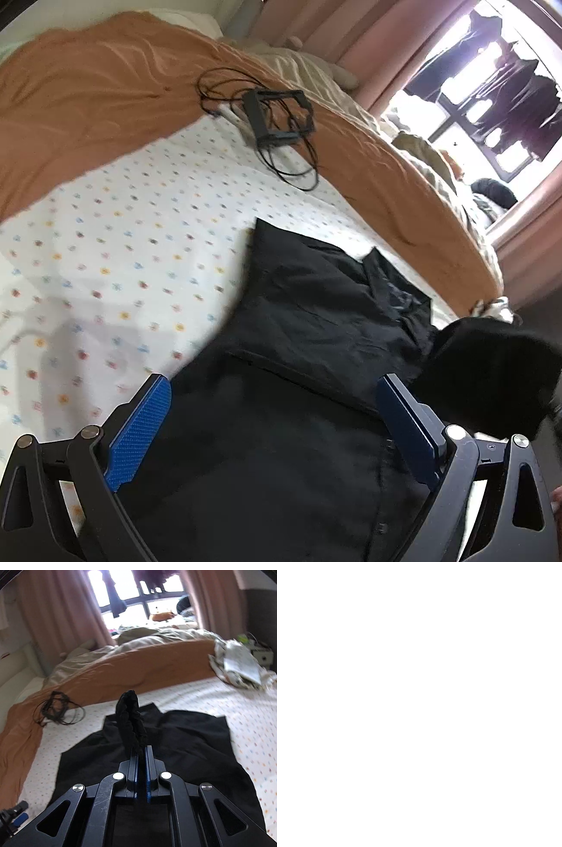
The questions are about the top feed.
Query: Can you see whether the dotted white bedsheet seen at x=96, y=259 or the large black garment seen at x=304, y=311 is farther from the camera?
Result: large black garment
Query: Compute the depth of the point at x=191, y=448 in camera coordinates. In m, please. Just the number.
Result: 0.149
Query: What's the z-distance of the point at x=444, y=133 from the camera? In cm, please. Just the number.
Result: 166.6
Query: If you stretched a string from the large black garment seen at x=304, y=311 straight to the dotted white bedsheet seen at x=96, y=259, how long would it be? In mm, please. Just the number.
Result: 219
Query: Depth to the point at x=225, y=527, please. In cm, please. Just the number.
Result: 12.2
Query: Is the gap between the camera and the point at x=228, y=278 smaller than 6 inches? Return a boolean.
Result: False
